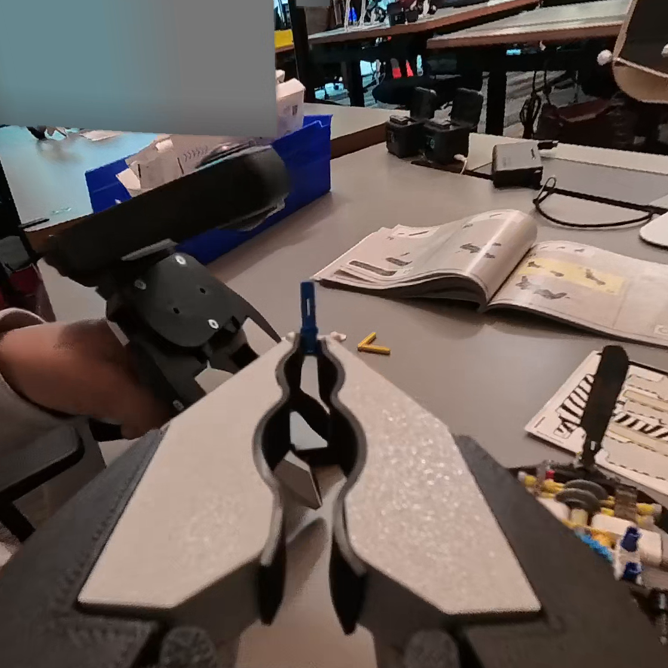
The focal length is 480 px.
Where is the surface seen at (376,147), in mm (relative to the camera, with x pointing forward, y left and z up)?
(939, -76, 340)

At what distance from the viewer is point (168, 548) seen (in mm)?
67

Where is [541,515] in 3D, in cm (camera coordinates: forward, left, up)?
(7.6, -3.3, -2.9)

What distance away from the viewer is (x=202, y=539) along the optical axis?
0.227 feet

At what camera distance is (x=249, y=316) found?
0.295 m

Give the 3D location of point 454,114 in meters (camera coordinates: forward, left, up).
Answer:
(0.819, -0.189, 0.345)

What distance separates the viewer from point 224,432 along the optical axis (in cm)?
9.2

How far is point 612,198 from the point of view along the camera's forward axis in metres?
0.585

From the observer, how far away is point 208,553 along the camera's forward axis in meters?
0.067

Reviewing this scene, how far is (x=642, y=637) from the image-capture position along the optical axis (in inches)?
2.33

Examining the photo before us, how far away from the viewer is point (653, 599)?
0.509 ft

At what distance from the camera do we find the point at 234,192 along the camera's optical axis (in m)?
0.205
